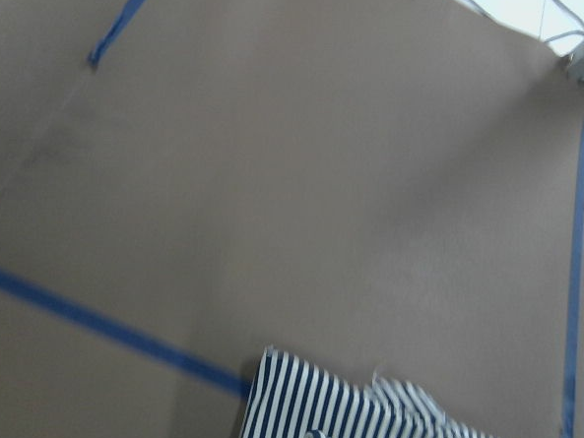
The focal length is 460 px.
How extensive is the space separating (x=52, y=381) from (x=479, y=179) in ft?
1.09

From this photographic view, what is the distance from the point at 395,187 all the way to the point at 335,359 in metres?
0.14

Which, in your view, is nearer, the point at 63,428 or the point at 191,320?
the point at 63,428

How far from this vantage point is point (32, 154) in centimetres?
28.3

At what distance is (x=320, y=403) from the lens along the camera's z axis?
267 mm

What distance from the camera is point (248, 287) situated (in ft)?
0.94

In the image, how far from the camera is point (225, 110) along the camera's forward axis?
0.33 m

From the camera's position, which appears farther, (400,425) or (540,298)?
(540,298)

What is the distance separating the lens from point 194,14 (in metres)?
0.36

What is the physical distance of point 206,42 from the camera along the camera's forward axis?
35.2 cm

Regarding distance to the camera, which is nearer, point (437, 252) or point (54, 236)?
point (54, 236)

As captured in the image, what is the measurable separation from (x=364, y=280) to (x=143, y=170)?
0.16 meters

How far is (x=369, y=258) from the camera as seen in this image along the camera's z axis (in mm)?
317

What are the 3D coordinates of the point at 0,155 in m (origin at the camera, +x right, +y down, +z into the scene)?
(-0.178, -0.039, 0.277)

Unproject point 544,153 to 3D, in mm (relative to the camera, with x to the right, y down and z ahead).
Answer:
(221, -58, 406)

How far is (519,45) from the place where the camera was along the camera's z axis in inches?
17.83

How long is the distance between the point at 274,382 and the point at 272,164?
147mm

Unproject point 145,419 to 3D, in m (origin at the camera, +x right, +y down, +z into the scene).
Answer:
(-0.079, 0.108, 0.244)

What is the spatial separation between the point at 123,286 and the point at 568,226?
34.8 centimetres

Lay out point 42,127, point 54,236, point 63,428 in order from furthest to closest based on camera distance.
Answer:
1. point 42,127
2. point 54,236
3. point 63,428

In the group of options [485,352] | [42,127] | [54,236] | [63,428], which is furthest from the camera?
[485,352]

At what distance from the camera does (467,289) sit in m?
0.33

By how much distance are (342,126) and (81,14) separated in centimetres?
20.8
